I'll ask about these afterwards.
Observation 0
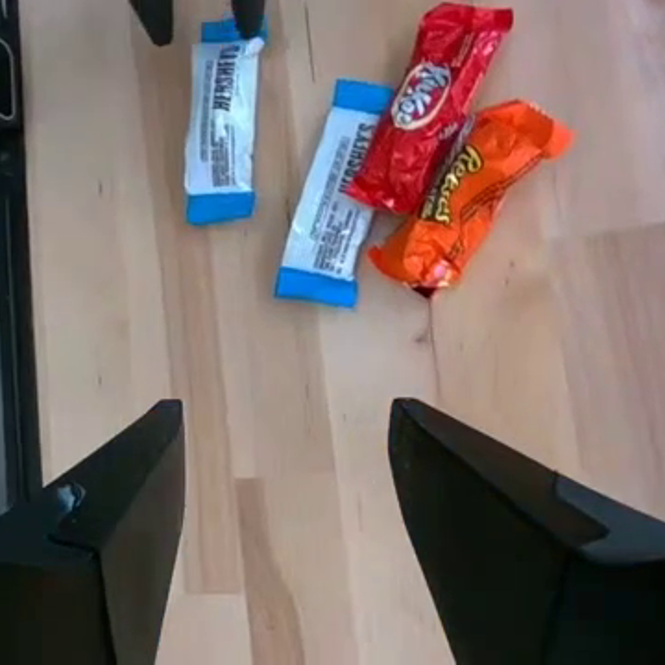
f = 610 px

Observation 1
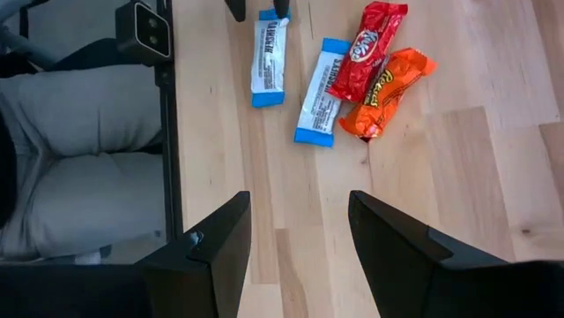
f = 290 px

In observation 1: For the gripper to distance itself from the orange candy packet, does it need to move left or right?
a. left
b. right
a.
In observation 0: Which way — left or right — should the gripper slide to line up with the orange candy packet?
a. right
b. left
a.
